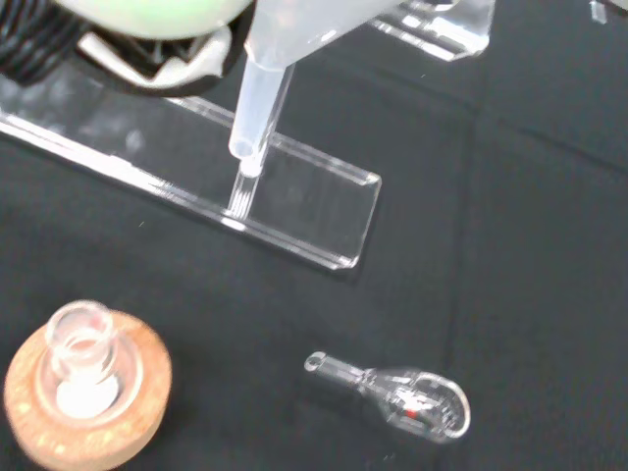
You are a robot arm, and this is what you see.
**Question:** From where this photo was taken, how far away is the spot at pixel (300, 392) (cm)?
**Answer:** Depth: 36.5 cm.

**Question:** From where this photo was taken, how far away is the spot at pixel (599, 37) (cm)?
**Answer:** Depth: 76.0 cm.

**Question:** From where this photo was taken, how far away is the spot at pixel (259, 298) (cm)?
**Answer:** Depth: 39.4 cm.

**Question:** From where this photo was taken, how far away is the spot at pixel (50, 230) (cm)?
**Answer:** Depth: 37.8 cm.

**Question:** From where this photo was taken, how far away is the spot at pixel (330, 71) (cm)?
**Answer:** Depth: 55.5 cm.

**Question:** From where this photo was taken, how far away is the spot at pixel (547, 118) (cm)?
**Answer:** Depth: 62.0 cm.

